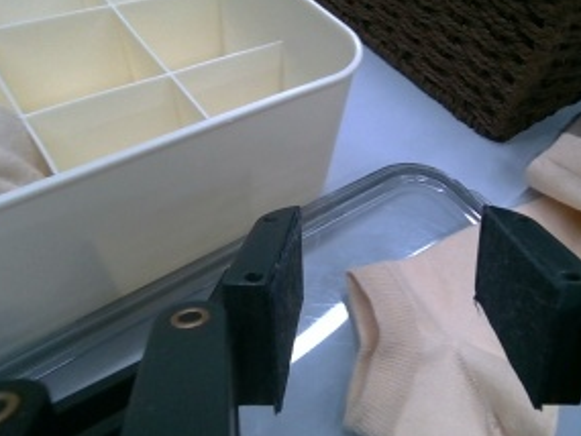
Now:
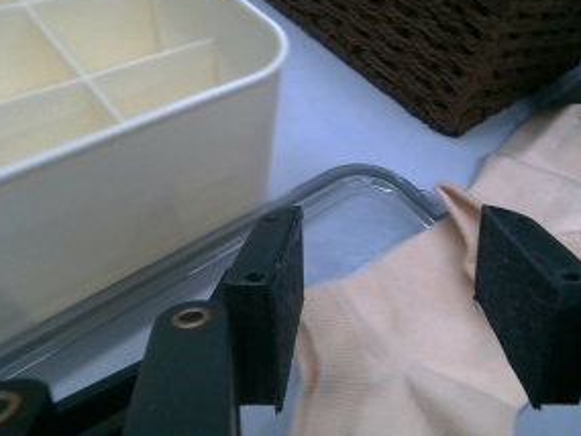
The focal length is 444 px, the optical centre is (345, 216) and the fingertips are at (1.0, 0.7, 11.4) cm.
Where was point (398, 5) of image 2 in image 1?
[452, 14]
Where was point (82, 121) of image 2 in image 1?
[170, 112]
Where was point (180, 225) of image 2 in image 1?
[253, 211]
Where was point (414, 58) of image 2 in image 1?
[466, 65]
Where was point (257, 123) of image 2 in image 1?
[326, 122]
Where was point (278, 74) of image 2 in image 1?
[350, 77]
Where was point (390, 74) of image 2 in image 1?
[439, 80]
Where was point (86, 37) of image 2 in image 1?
[162, 37]
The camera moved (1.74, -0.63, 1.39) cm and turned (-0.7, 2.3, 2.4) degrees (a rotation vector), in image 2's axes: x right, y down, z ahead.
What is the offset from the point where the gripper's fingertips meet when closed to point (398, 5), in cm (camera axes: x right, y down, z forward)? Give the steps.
Match in image 1: (452, 14)
Lens distortion: small
Without the rotation = (452, 14) rotated by (0.7, -2.3, -2.4) degrees = (425, 5)
Parallax in x = 425 - 398 = 27 px
Pixels from centre = 425 - 345 = 80 px
Depth = (focal length * move right - pixels from centre * move ahead) / parallax = (444 * 1.74 - 80 * 1.39) / 27 = (772.56 - 111.2) / 27 = 661.36 / 27 = 24.5 cm
Right of the camera: about 3.0 cm
Down from the camera: about -11.8 cm
From the fingertips = (right, down, depth) - fingertips = (3.0, -11.8, 24.5) - (1.0, 0.7, 11.4) = (2.0, -12.5, 13.1) cm
Between the fingers? no
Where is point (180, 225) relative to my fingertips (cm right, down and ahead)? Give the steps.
Match in image 1: (253, 211)
Lens distortion: small
Without the rotation = (253, 211) rotated by (0.7, -2.3, -2.4) degrees = (234, 210)
Parallax in x = 234 - 180 = 54 px
Pixels from centre = 234 - 345 = -111 px
Depth = (focal length * move right - pixels from centre * move ahead) / parallax = (444 * 1.74 - (-111) * 1.39) / 54 = (772.56 - (-154.29)) / 54 = 926.85 / 54 = 17.2 cm
Right of the camera = (x - centre x) * depth / focal length = (180 - 345) * 17.2 / 444 = -6.4 cm
Down from the camera = (y - centre y) * depth / focal length = (225 - 216) * 17.2 / 444 = 0.3 cm
From the fingertips = (right, down, depth) - fingertips = (-6.4, 0.3, 17.2) - (1.0, 0.7, 11.4) = (-7.4, -0.4, 5.8) cm
Between the fingers? no
